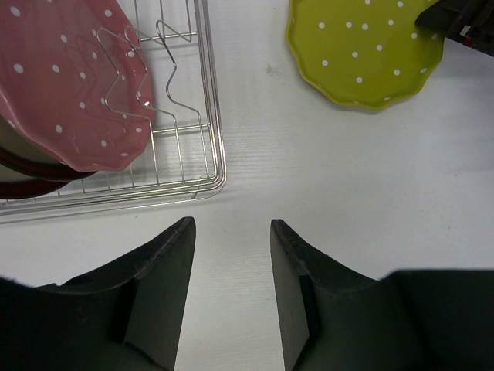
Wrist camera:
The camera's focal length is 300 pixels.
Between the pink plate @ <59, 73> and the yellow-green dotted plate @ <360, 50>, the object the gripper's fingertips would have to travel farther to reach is the yellow-green dotted plate.
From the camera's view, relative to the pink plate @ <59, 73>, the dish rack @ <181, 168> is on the right.
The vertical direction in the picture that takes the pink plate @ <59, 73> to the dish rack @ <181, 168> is down.
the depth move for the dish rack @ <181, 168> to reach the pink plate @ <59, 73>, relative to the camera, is closer
